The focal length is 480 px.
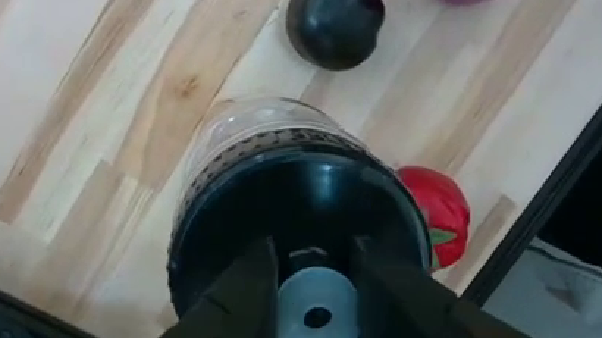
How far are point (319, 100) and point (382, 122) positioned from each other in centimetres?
4.6

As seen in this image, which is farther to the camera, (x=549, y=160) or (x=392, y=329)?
(x=549, y=160)

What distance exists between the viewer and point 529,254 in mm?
404

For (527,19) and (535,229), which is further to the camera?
(535,229)

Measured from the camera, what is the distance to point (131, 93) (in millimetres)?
290

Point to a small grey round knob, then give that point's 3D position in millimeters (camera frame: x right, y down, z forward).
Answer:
(316, 303), at (3, 28, 98)

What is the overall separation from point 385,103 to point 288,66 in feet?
0.225

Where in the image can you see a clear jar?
(247, 138)

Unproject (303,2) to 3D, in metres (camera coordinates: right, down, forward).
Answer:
(0.001, -0.091, 0.262)

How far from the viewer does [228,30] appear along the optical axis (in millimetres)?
291

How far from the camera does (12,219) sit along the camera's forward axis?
0.296m

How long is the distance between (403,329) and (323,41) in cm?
20.9

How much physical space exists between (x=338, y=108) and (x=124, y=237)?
16.6 centimetres

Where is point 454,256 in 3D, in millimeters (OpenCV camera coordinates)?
(90, 52, 287)

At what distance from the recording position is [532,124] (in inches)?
13.30

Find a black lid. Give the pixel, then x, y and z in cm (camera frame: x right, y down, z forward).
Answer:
(225, 219), at (-1.8, 1.2, 11.0)

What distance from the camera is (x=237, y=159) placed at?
11.3 cm

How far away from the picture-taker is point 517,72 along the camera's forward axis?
1.074 ft

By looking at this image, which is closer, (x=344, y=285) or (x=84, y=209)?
(x=344, y=285)

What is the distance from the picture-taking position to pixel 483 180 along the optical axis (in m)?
0.342
